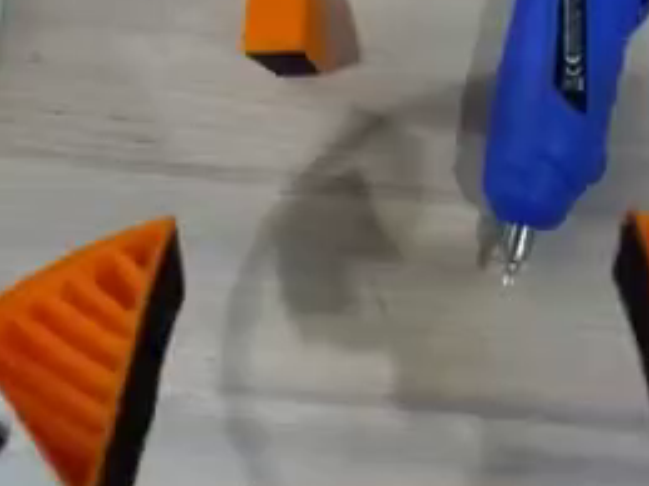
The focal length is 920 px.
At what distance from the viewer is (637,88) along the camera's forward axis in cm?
37.1

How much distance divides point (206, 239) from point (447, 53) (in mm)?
127

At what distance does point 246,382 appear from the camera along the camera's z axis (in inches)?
15.58

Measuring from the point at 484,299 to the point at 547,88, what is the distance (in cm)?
9.8

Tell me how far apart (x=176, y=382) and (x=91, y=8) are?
16.1cm

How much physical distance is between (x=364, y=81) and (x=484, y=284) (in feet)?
0.325

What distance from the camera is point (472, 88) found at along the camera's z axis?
376 millimetres

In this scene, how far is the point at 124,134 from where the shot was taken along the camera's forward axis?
0.389m

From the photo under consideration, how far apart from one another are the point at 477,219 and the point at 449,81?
59 mm

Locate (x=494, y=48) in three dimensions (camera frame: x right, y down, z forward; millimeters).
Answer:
(71, -81, 374)

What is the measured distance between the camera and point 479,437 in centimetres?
39.0

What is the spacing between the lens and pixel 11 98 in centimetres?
39.1

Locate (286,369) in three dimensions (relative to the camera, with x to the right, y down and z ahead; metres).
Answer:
(-0.015, 0.053, 0.394)

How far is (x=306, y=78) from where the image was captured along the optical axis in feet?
1.250

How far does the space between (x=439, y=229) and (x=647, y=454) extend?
13.1cm

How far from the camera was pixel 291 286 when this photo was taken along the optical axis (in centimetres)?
39.0

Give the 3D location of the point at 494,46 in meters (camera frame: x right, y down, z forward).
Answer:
(0.071, -0.082, 0.374)

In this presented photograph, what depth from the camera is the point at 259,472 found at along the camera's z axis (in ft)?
1.309
